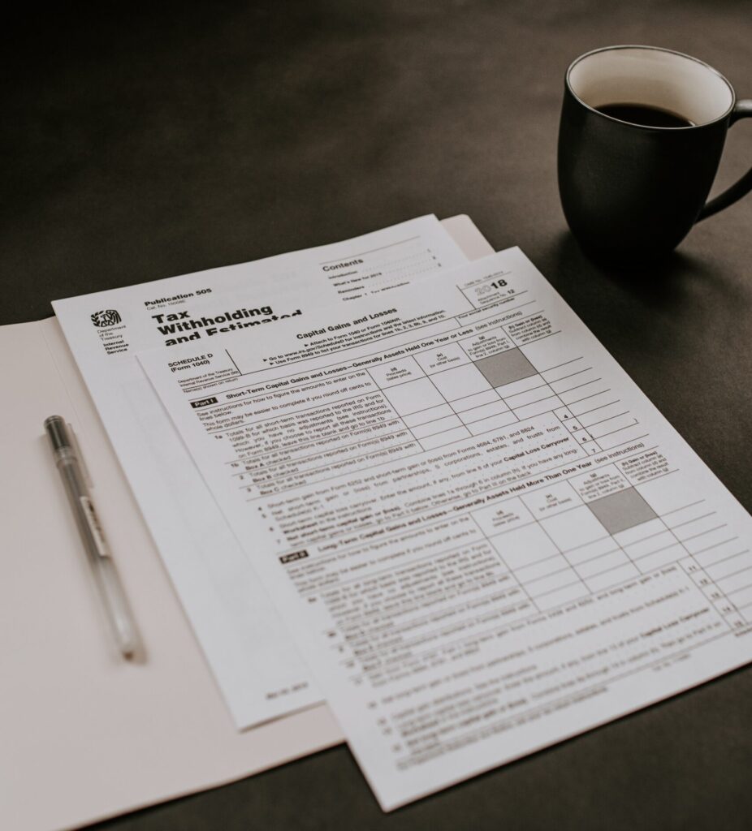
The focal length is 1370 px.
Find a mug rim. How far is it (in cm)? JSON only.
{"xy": [650, 49], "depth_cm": 79.0}
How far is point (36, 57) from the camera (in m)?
0.97
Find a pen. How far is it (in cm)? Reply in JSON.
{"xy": [92, 535], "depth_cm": 65.3}
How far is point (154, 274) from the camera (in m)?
0.81
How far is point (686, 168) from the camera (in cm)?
74.4
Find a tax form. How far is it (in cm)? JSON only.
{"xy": [165, 457], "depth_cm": 69.2}
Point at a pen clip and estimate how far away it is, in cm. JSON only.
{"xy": [79, 456], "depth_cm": 69.2}
